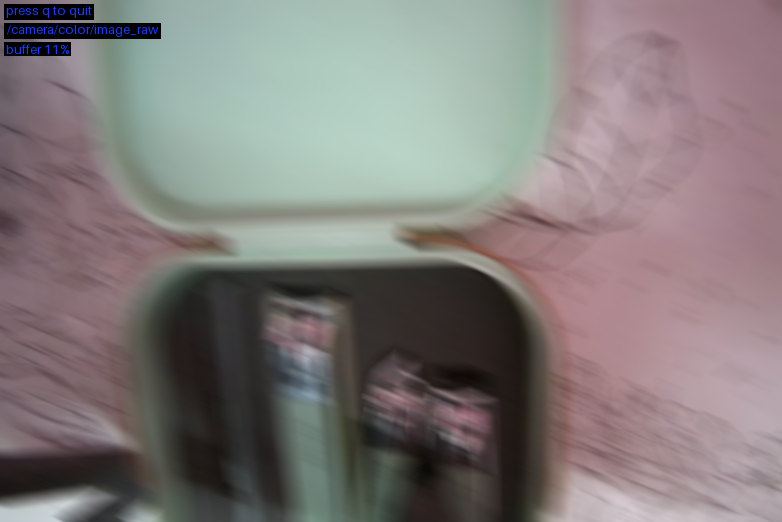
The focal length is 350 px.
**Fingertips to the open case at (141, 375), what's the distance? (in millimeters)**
Roughly 81 mm

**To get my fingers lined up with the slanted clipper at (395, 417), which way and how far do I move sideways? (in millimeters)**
Left 8 mm

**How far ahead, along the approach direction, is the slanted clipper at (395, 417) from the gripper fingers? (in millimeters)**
Roughly 6 mm

